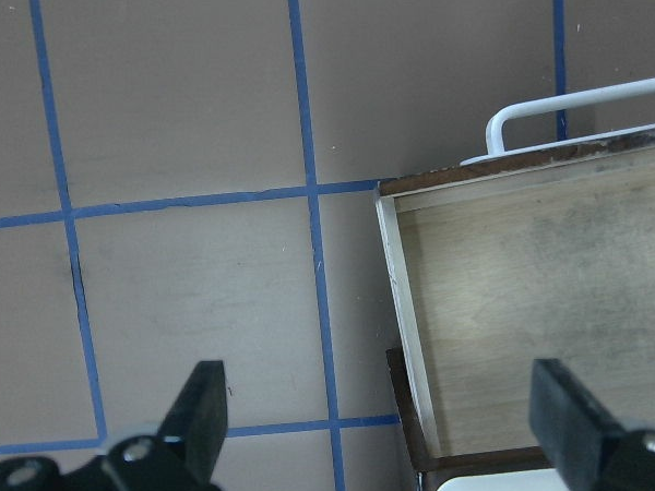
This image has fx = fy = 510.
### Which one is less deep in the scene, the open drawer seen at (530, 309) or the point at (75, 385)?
It looks like the open drawer seen at (530, 309) is nearer.

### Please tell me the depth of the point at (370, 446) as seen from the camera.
I'd estimate 0.52 metres.

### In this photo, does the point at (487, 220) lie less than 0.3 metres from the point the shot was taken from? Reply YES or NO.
NO

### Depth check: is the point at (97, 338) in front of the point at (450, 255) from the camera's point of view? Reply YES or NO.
NO

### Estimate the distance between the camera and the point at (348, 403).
The camera is 0.51 metres from the point at (348, 403).

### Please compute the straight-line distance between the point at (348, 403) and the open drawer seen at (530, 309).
Looks like 0.22 metres.

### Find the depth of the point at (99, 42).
It's roughly 0.48 metres from the lens.

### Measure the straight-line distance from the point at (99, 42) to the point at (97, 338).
Approximately 0.29 metres.

